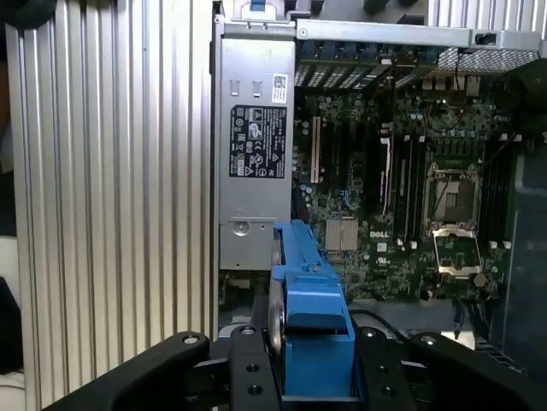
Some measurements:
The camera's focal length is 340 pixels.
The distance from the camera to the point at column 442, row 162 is 0.462 metres.
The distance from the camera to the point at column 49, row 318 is 0.472 metres.
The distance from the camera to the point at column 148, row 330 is 0.482 metres.
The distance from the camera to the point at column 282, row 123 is 0.303 metres.
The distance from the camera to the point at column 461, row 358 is 0.103 metres.
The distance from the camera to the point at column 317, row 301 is 0.110 metres.
